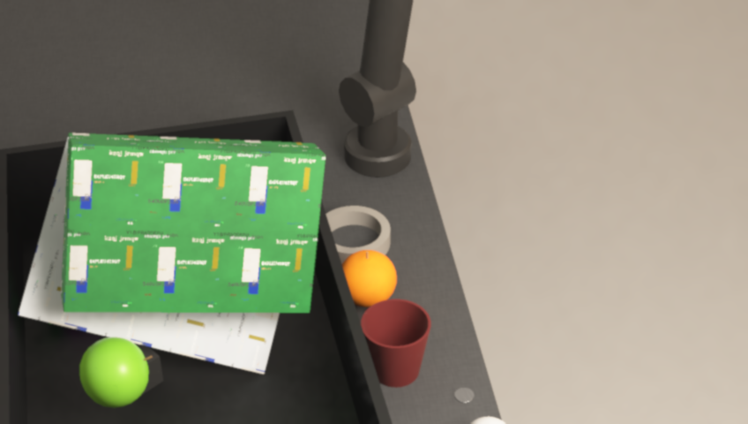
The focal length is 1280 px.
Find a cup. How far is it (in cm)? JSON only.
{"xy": [396, 331], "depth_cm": 154.8}
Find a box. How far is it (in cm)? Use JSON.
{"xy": [190, 224], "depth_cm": 141.9}
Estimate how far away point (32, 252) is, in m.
1.713
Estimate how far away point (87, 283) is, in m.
1.406
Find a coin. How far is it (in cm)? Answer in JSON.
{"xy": [464, 395], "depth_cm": 151.2}
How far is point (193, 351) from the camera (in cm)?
150.9
